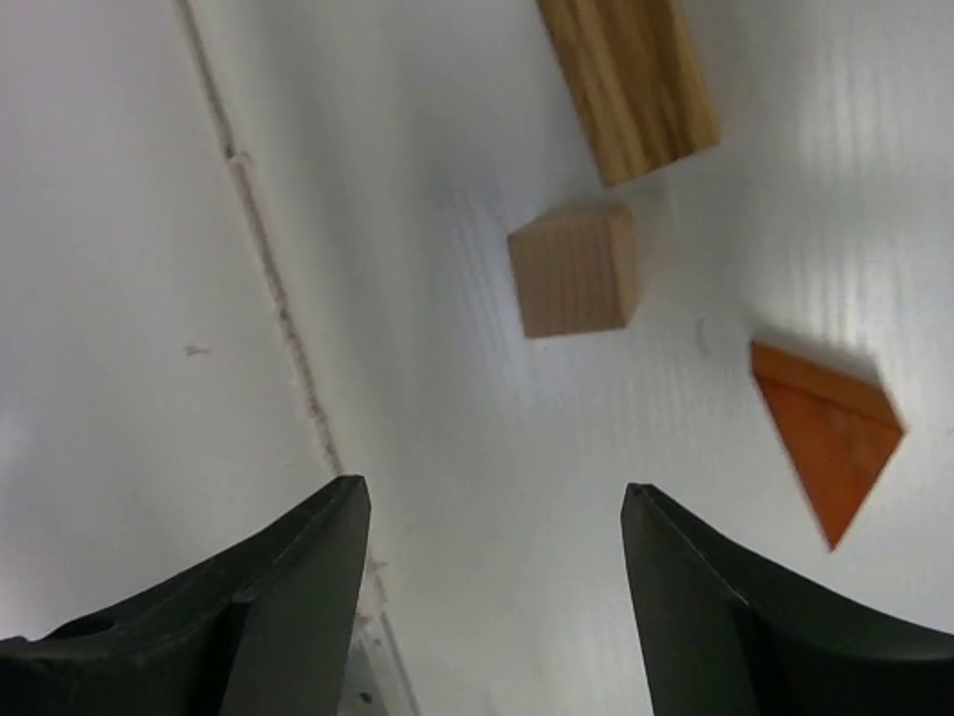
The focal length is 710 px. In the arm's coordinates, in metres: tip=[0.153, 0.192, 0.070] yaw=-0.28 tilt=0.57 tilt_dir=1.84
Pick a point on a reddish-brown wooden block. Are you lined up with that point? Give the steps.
Reddish-brown wooden block: at (835, 421)
Spot straight below the gripper: (580, 368)
Gap right in the picture ≈ 0.073 m
Gap up in the picture ≈ 0.002 m
Picture right, in the arm's axes = (cos(yaw), sin(yaw)) = (cos(-0.28), sin(-0.28)) = (0.961, -0.276)
Picture up, in the arm's axes = (-sin(yaw), cos(yaw)) = (0.276, 0.961)
Move = gap right × picture right + gap up × picture up = 0.073 × (0.961, -0.276) + 0.002 × (0.276, 0.961) = (0.071, -0.018) m
Goal = tip + move = (0.153, 0.192) + (0.071, -0.018) = (0.224, 0.174) m
Distance to move = √(0.071² + (-0.018)²) = 0.073 m
Lined up (within 0.02 m)? 0.073 ≥ 0.02, so no
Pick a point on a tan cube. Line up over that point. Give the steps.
Tan cube: at (574, 258)
Spot straight below the gripper: (580, 368)
Gap right in the picture ≈ 0.003 m
Gap up in the picture ≈ 0.040 m
Picture right, in the arm's axes = (cos(yaw), sin(yaw)) = (cos(-0.28), sin(-0.28)) = (0.961, -0.276)
Picture up, in the arm's axes = (-sin(yaw), cos(yaw)) = (0.276, 0.961)
Move = gap right × picture right + gap up × picture up = 0.003 × (0.961, -0.276) + 0.040 × (0.276, 0.961) = (0.014, 0.038) m
Goal = tip + move = (0.153, 0.192) + (0.014, 0.038) = (0.167, 0.230) m
Distance to move = √(0.014² + 0.038²) = 0.040 m
Already lined up (within 0.02 m)? 0.040 ≥ 0.02, so no
